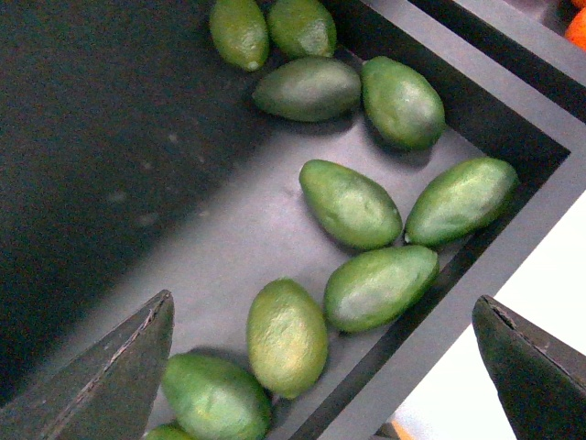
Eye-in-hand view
Input: How far from pixel (263,240) is pixel (540,238)? Answer in m.
Output: About 0.221 m.
Input: How far from pixel (510,369) is pixel (528,336)? Answer in m.
Output: About 0.011 m.
Input: How far from pixel (444,114) is pixel (153,126)? Answer in m.
Output: About 0.290 m.
Input: Tell me if pixel (263,240) is farther away than pixel (157,382). (yes/no)
Output: Yes.
Input: I'm trying to figure out if pixel (444,114) or pixel (510,369) is closer to the camera. Which?
Output: Pixel (510,369).
